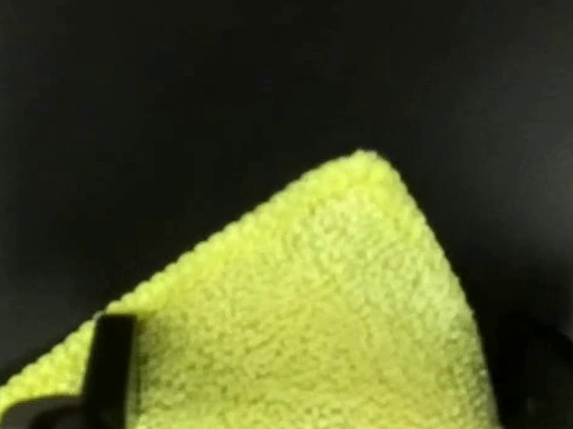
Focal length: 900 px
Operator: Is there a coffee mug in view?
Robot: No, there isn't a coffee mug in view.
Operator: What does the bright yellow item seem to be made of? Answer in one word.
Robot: Fabric
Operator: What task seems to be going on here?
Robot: The gripper seems to be handling a yellow cloth on a dark surface, perhaps to fold it or wipe with it.
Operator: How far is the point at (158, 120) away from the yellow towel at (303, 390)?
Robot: About 2.1 inches
